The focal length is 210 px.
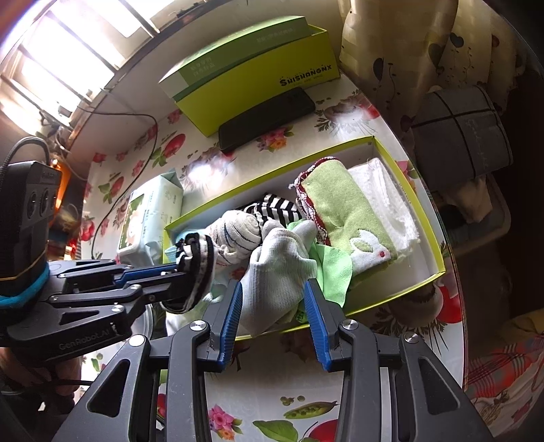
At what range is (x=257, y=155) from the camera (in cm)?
28.1

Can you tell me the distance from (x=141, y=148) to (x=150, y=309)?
0.497 metres

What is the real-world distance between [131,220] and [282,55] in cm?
33.2

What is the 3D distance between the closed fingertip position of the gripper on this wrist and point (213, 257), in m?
0.050

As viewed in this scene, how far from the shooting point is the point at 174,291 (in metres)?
0.136

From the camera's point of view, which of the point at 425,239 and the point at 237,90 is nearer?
the point at 425,239

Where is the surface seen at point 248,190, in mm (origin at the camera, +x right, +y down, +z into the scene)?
(-26, -45, 232)

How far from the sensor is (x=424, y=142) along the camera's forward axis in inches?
13.47

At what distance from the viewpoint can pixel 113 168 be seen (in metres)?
0.506

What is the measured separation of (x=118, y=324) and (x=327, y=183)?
0.609 feet

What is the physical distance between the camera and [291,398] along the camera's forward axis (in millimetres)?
160

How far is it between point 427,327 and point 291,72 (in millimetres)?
386

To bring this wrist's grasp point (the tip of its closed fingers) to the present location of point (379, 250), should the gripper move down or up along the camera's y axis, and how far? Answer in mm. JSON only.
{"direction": "up", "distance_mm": 23}

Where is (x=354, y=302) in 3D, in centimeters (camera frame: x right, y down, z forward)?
(7.5, 6.4, 17.1)

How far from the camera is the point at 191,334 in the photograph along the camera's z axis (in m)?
0.072

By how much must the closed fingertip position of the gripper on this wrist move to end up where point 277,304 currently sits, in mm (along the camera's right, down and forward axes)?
(4, 18, 19)

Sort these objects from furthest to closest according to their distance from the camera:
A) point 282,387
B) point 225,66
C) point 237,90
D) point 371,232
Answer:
point 237,90
point 225,66
point 282,387
point 371,232

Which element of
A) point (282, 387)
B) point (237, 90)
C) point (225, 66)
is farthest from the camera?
point (237, 90)

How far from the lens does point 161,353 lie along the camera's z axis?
63 millimetres

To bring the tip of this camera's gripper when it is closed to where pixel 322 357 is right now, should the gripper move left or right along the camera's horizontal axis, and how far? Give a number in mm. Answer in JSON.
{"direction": "right", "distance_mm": 19}

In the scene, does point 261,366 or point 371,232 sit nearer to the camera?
point 371,232

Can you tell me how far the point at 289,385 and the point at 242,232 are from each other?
0.520 ft

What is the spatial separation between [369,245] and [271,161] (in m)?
0.179

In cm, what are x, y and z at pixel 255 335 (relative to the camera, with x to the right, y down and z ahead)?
(-1.3, 8.3, 15.3)

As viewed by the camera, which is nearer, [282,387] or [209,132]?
[282,387]

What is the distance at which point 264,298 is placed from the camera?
143mm

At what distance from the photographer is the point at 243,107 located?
0.313m
